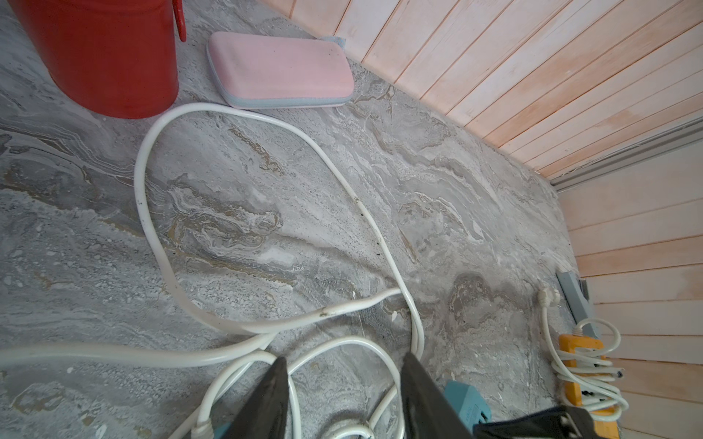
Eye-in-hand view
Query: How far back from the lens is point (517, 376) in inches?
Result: Estimated at 15.0 inches.
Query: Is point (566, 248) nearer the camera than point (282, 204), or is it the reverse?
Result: Point (282, 204) is in front.
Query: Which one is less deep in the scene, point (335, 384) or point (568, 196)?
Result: That would be point (335, 384).
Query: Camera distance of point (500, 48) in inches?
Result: Estimated at 16.3 inches.
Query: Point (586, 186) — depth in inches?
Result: It's about 26.5 inches away.
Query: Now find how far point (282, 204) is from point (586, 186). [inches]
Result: My estimate is 33.0 inches.
